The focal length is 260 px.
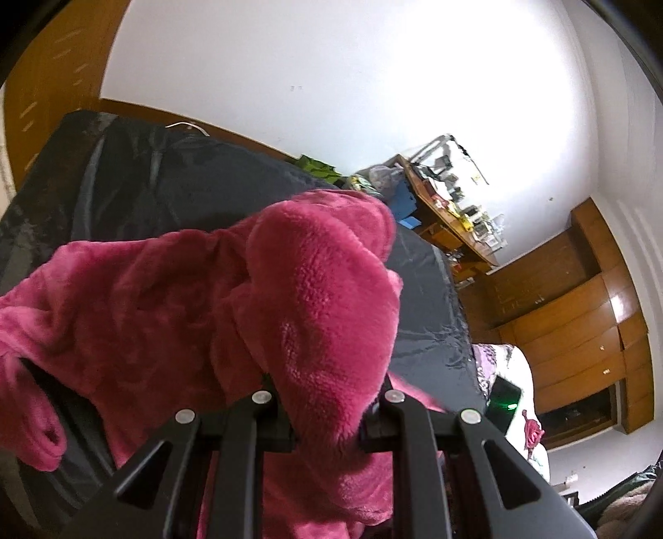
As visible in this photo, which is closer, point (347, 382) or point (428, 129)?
point (347, 382)

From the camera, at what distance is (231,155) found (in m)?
0.447

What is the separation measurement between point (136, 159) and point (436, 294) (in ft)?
2.709

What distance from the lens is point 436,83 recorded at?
3.541ft

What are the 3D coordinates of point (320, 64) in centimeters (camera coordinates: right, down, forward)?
(-4.5, -116.1, 101.4)

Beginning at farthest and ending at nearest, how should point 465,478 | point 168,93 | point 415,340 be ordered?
point 168,93 > point 415,340 > point 465,478

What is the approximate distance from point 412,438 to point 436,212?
6.047 ft

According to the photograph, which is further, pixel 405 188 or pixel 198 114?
pixel 405 188

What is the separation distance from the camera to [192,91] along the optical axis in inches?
40.90

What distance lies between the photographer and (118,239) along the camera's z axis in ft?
0.846

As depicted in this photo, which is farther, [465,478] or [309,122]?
[309,122]

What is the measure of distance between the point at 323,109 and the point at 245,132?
0.510 m

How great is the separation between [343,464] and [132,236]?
1.202ft

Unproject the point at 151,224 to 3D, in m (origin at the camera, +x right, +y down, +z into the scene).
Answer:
(-0.256, -0.080, 0.297)

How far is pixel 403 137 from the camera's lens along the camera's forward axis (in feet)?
4.765

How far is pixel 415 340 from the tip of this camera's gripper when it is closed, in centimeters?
50.3

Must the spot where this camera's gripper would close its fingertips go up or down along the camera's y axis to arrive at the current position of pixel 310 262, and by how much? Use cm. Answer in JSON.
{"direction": "up", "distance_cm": 4.0}

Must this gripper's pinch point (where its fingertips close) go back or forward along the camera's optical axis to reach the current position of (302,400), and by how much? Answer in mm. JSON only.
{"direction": "back", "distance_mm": 59}

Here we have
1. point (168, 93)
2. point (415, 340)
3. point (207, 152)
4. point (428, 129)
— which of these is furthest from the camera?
point (428, 129)

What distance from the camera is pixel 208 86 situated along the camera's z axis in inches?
41.12

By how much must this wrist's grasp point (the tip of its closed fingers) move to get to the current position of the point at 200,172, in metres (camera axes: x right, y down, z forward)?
(-0.229, -0.225, 0.255)

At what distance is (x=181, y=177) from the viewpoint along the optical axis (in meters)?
0.357

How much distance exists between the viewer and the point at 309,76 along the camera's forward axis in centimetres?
107.5

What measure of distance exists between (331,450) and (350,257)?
0.062 meters

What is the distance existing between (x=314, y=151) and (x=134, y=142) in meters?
1.393

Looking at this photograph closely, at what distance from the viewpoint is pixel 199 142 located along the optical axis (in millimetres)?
412

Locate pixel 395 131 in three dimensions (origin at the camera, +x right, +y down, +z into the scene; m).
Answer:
(0.429, -0.961, 1.414)
